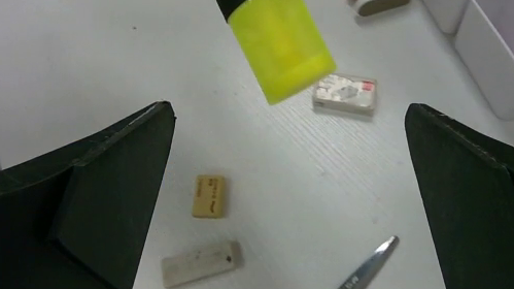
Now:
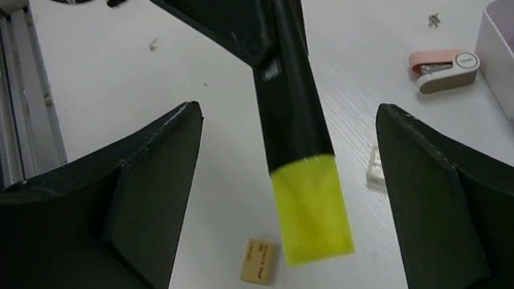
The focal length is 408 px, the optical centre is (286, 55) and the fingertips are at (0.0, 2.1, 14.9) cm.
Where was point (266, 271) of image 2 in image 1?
[218, 204]
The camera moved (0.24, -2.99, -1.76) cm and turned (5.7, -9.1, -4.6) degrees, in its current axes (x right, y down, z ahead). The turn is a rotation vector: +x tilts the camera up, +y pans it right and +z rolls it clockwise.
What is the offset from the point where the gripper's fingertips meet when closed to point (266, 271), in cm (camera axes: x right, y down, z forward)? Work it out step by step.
In image 1: (218, 204)
Lens distortion: small, but there's too little parallax to triangulate reliably
Depth by eye ≈ 32.7 cm
Right of the camera ≈ -1.7 cm
Down from the camera ≈ 17.6 cm
Offset = (right, down, depth) − fingertips = (-1.7, 17.6, 32.7) − (0.0, 2.1, 14.9) = (-1.7, 15.5, 17.8) cm
Is that point where the fingertips would close? no
